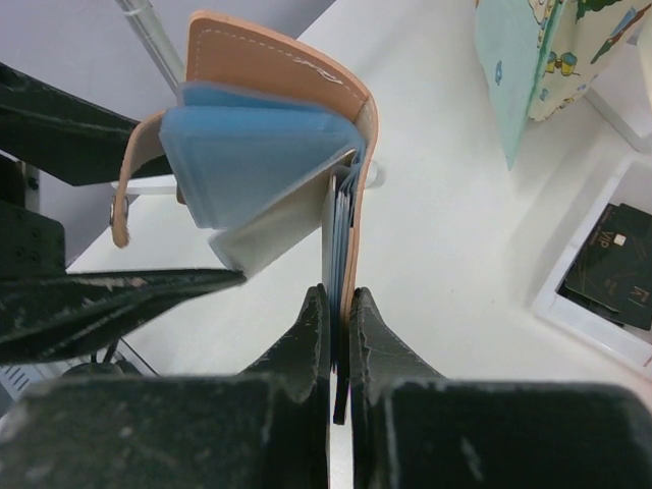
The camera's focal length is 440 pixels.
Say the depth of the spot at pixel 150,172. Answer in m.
0.190 meters

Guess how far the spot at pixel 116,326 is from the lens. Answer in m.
0.171 meters

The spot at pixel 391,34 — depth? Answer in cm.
67.3 centimeters

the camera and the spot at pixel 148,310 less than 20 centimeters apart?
Yes

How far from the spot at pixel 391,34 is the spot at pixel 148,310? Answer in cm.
63.4 centimeters

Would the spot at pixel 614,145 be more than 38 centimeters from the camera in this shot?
Yes

